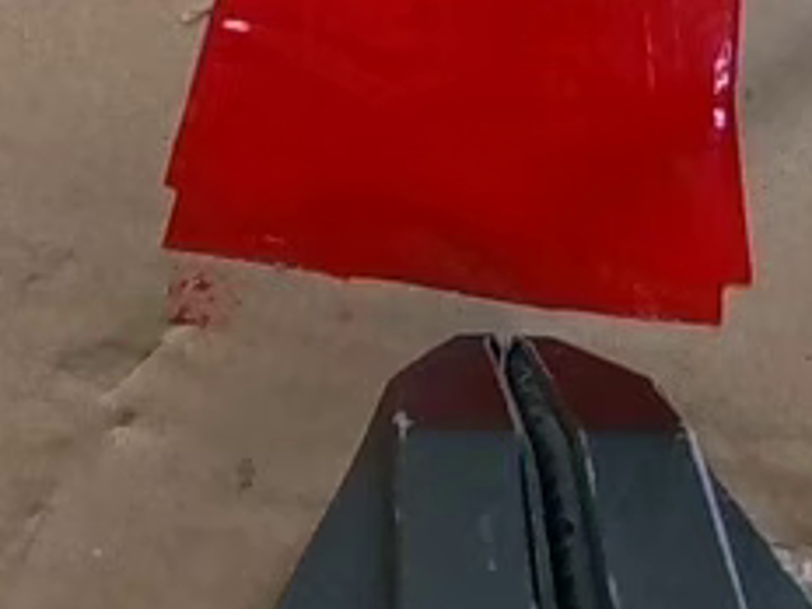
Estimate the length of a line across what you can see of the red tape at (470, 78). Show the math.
True span: about 4.6 cm
Edge pixels: (205, 45), (733, 111)
Span in pixels = sqrt((733 - 205)^2 + (111 - 45)^2) = 532 px
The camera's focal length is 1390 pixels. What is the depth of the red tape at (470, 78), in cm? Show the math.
Depth = focal length * true span / span in pixels = 1390 * 4.6 / 532 = 12.0 cm
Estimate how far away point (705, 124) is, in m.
0.119
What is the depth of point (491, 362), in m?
0.091
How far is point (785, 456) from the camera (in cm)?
10.3
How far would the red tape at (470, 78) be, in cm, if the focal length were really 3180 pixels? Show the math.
Depth = focal length * true span / span in pixels = 3180 * 4.6 / 532 = 27.5 cm
